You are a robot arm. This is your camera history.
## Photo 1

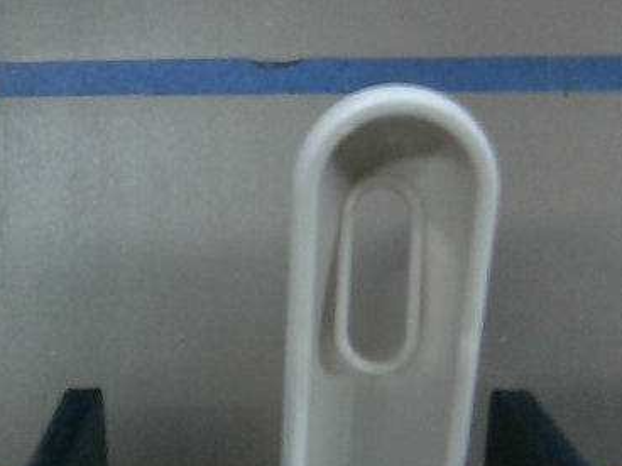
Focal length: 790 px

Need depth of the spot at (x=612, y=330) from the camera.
8.6 inches or so.

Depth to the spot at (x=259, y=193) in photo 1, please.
The depth is 8.6 inches.

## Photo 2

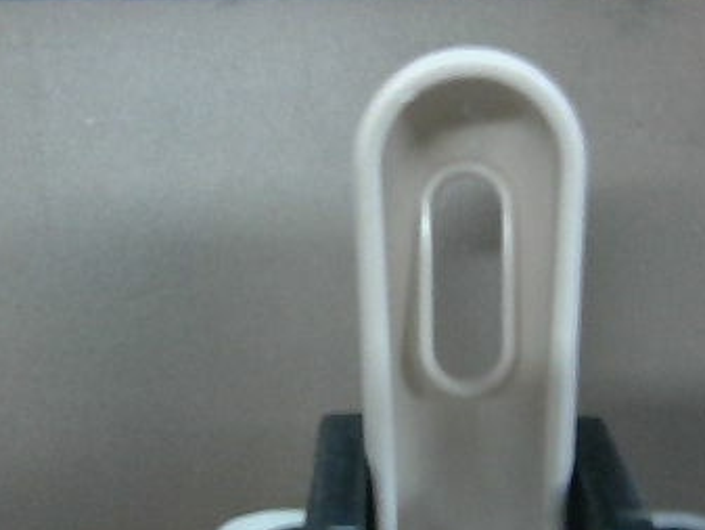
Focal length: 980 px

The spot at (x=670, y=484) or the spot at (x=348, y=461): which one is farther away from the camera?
I think the spot at (x=670, y=484).

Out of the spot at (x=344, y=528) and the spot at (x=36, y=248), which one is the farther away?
The spot at (x=36, y=248) is further away.

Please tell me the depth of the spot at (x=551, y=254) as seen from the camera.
Somewhere near 5.9 inches.

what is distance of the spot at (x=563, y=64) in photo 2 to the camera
Depth: 8.1 inches.

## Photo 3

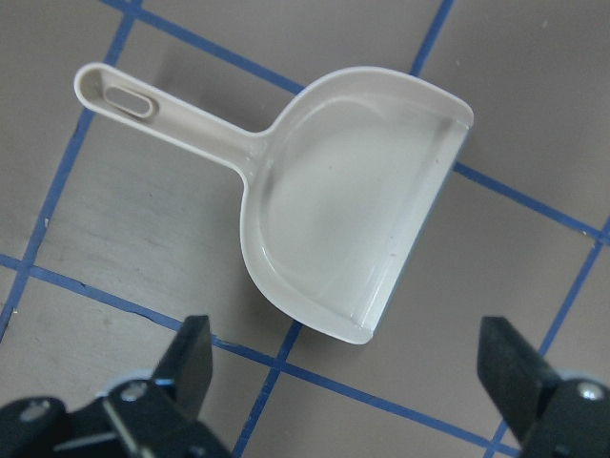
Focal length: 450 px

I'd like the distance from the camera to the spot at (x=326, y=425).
Somewhere near 15.7 inches.

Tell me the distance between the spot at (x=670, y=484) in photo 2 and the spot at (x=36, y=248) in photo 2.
Around 5.8 inches.

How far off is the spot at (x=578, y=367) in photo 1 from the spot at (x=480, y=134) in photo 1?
Roughly 2.7 inches.

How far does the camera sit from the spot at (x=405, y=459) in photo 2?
Roughly 6.3 inches from the viewpoint.

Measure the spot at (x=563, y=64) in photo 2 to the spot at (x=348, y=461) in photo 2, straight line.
My estimate is 4.2 inches.

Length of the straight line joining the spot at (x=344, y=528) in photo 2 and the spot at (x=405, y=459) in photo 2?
Close to 1.8 inches.

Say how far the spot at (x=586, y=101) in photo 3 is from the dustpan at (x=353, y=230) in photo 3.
Best guess: 9.4 inches.

